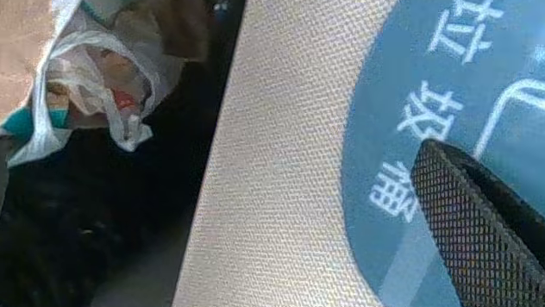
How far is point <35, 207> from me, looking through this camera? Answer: 30.4 centimeters
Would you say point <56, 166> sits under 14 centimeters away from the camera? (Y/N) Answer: N
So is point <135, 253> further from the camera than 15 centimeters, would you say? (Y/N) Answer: Y
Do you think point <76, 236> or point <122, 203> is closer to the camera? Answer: point <76, 236>
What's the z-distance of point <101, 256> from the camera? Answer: 31.0 centimeters
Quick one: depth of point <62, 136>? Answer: 35.0 centimeters
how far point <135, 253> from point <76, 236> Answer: 4.8 centimeters
